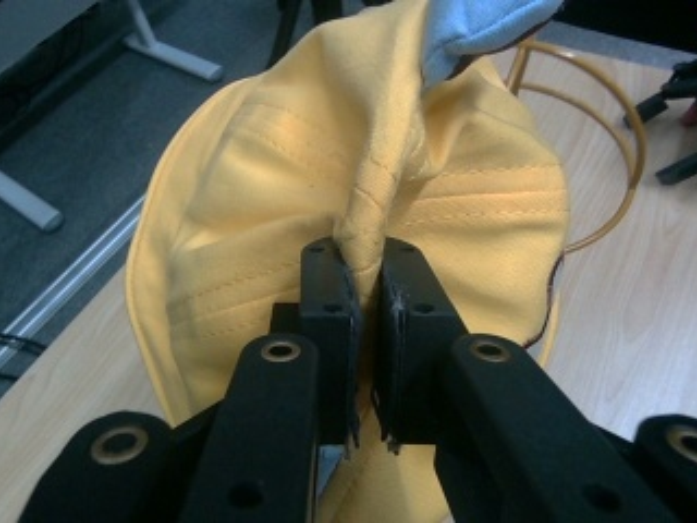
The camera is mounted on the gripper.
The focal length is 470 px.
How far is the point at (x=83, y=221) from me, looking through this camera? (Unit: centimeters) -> That's 134.7 centimeters.
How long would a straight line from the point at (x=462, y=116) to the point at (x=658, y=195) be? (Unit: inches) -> Around 18.4 inches.
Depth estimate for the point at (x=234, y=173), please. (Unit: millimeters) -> 141 millimeters.
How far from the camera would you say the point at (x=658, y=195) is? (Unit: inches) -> The point at (x=658, y=195) sits about 19.8 inches away.
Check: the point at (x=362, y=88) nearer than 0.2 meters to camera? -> yes
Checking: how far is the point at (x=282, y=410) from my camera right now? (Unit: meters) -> It's 0.060 meters away.
